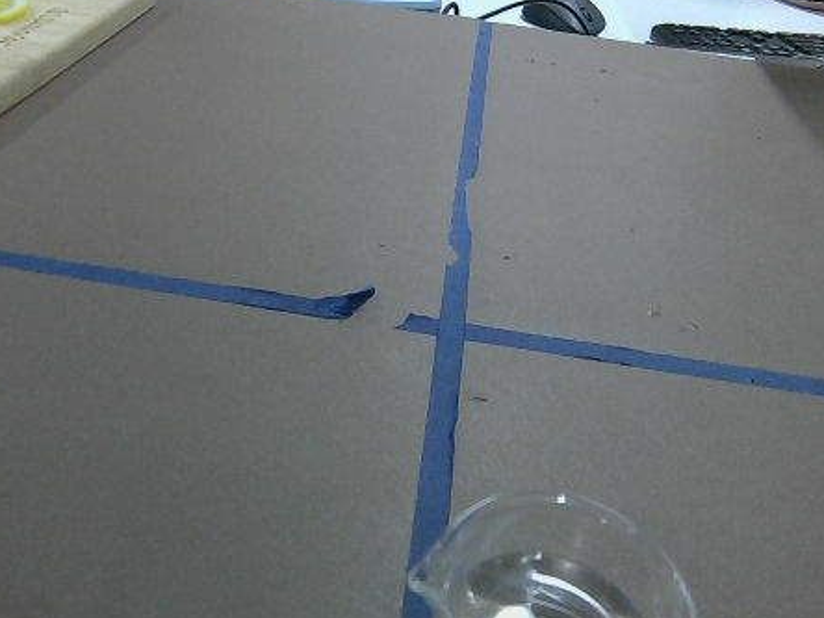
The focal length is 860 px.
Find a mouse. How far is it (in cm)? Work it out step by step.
Pixel: (553, 8)
Endpoints: (526, 5), (602, 15)
Size in pixels = sqrt((602 - 526)^2 + (15 - 5)^2) = 77 px
Actual size: about 8.9 cm
Distance = focal length * actual size / size in pixels = 860 * 8.9 / 77 = 99.4 cm
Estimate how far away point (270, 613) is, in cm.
21.7
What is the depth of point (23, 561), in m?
0.22
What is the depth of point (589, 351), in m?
0.33
